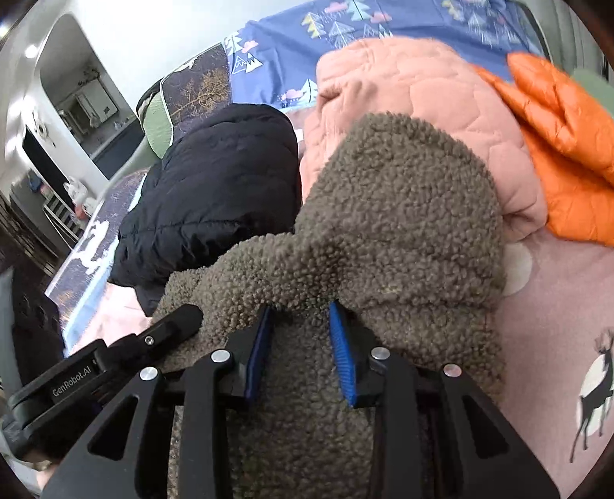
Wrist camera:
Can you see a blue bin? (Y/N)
N
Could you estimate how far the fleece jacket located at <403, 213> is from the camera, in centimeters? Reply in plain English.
The camera is 10.7 centimeters from the fleece jacket located at <403, 213>.
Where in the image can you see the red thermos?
The camera can't see the red thermos from here.
